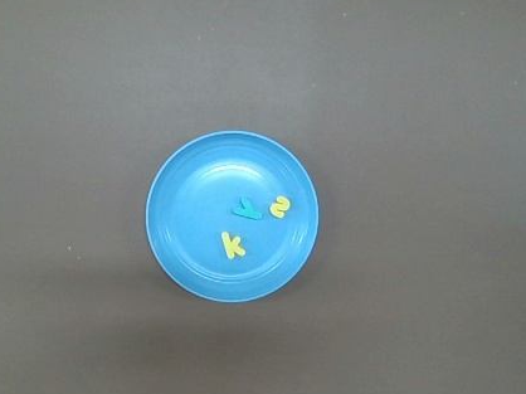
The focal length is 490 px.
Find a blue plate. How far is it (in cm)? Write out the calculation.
Pixel: (229, 186)
Opposite edges: (146, 216), (317, 216)
Apparent size = 317 - 146 = 171 px
Actual size ≈ 19.6 cm
Distance from the camera = focal length · actual size / apparent size = 490 · 19.6 / 171 = 56.2 cm
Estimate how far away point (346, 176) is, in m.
0.577
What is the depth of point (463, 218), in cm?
58.5
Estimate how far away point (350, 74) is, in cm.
56.0
